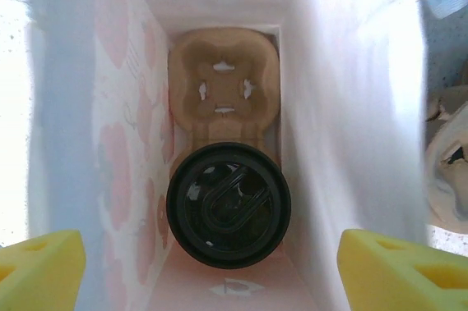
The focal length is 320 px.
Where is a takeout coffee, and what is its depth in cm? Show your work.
Pixel: (228, 205)
Edges: (228, 144), (228, 268)
Size in pixels = 268 − 144 = 124 px
Physical size ≈ 8.6 cm
Distance from the camera = focal length × physical size / size in pixels = 320 × 8.6 / 124 = 22.2 cm
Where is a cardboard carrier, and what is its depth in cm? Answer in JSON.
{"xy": [224, 82], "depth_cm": 34.8}
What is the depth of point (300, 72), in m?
0.222
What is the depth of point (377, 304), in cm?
7.3
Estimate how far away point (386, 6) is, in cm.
9.9
